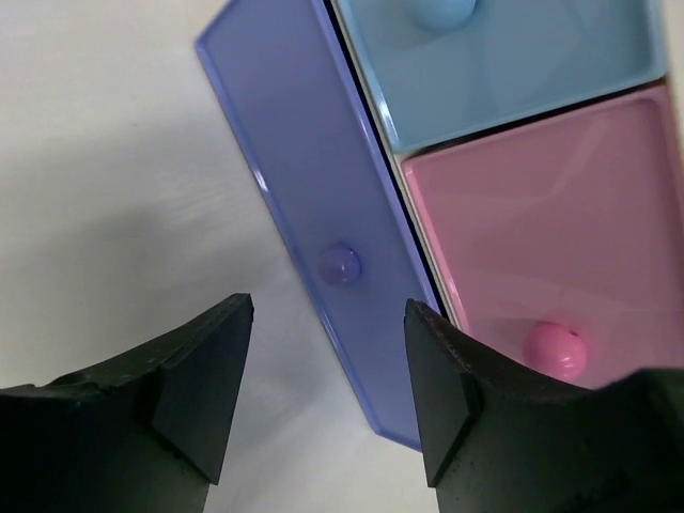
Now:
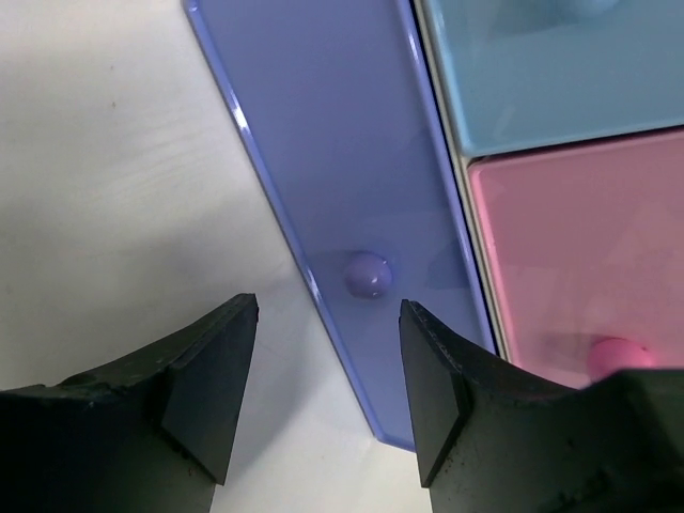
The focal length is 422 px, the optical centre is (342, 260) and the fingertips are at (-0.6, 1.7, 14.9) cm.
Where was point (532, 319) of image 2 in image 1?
[479, 304]
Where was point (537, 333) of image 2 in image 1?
[484, 318]
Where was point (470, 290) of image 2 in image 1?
[415, 273]
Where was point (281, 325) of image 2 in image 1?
[278, 319]
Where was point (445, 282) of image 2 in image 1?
[398, 268]
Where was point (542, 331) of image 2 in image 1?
[488, 316]
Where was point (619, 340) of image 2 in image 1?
[552, 325]
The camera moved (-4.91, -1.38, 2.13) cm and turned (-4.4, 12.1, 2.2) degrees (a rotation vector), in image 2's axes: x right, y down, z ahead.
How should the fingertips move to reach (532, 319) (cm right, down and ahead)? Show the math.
Same point in image 1: (479, 304)
Lens distortion: small
Corrected for the turn = (479, 304) rotated by (4.4, -12.1, -2.2) degrees = (386, 267)
Parallax in x = 386 - 532 = -146 px
Pixels from centre = 386 - 342 = 44 px
Depth = (focal length * move right - pixels from centre * move ahead) / parallax = (422 * (-4.91) - 44 * 2.13) / (-146) = (-2072.02 - 93.72) / (-146) = -2165.74 / (-146) = 14.8 cm
Right of the camera = (x - centre x) * depth / focal length = (532 - 342) * 14.8 / 422 = 6.7 cm
Down from the camera = (y - centre y) * depth / focal length = (319 - 260) * 14.8 / 422 = 2.1 cm
From the fingertips = (right, down, depth) - fingertips = (6.7, 2.1, 14.8) - (-0.6, 1.7, 14.9) = (7.3, 0.4, -0.1) cm
Between the fingers? no
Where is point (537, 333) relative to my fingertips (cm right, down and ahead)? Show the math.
Same point in image 1: (484, 318)
Lens distortion: small
Corrected for the turn = (484, 318) rotated by (4.4, -12.1, -2.2) degrees = (391, 280)
Parallax in x = 391 - 537 = -146 px
Pixels from centre = 391 - 342 = 49 px
Depth = (focal length * move right - pixels from centre * move ahead) / parallax = (422 * (-4.91) - 49 * 2.13) / (-146) = (-2072.02 - 104.37) / (-146) = -2176.39 / (-146) = 14.9 cm
Right of the camera = (x - centre x) * depth / focal length = (537 - 342) * 14.9 / 422 = 6.9 cm
Down from the camera = (y - centre y) * depth / focal length = (333 - 260) * 14.9 / 422 = 2.6 cm
From the fingertips = (right, down, depth) - fingertips = (6.9, 2.6, 14.9) - (-0.6, 1.7, 14.9) = (7.5, 0.9, 0.0) cm
Between the fingers? no
